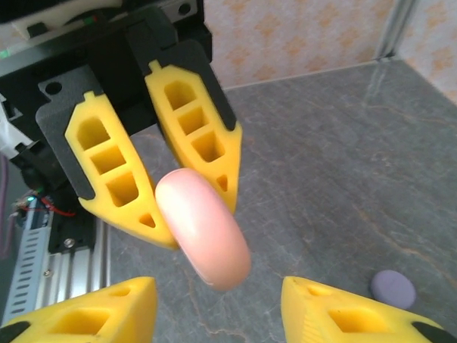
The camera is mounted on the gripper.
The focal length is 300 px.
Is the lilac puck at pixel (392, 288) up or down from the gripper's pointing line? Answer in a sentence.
You'd move down.
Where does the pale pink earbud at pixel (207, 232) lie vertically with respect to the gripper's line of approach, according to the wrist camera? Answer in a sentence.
Nudge it 0.6 inches up.
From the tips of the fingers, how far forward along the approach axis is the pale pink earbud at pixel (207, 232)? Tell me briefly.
About 0.3 inches, forward only.
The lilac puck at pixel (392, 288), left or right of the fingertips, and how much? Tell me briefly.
Just about 8.6 inches right.
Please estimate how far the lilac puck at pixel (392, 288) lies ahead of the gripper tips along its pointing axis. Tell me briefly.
Around 8.0 inches forward.
